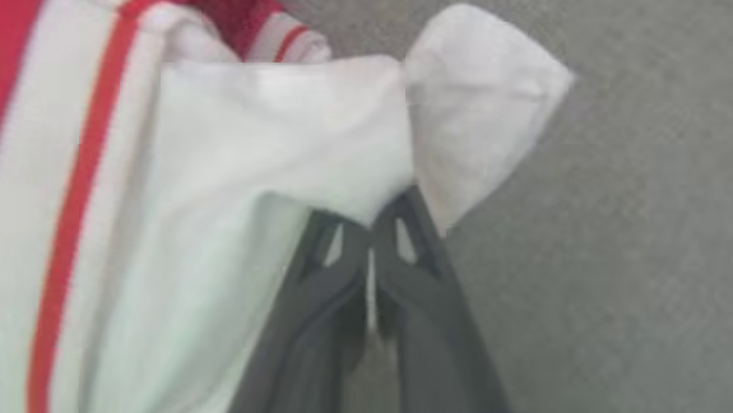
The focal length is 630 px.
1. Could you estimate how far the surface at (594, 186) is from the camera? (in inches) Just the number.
6
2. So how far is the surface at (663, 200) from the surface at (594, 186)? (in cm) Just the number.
2
